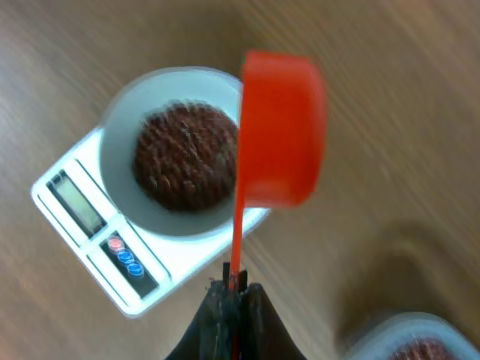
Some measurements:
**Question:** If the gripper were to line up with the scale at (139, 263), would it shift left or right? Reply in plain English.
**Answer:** Left, as far as I can tell.

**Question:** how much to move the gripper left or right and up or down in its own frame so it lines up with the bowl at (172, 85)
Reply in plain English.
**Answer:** It's 53 mm left and 35 mm up.

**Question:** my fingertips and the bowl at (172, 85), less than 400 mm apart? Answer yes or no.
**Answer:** Yes.

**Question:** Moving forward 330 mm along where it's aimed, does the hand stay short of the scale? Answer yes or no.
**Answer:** No.

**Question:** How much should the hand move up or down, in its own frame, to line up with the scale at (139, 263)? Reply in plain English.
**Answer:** You'd move 123 mm down.

